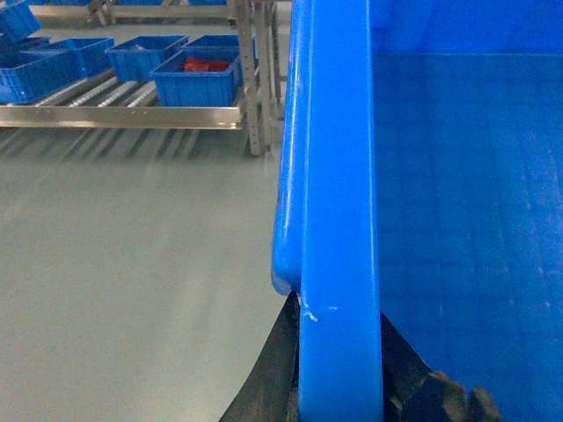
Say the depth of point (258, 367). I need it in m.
0.069 m.
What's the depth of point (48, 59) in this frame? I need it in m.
1.800 m.
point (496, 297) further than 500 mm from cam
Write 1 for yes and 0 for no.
0
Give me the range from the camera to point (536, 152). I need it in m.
0.250 m.
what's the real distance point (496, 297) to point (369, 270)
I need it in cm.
19.4 cm.
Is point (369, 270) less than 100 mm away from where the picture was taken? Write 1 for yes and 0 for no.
1
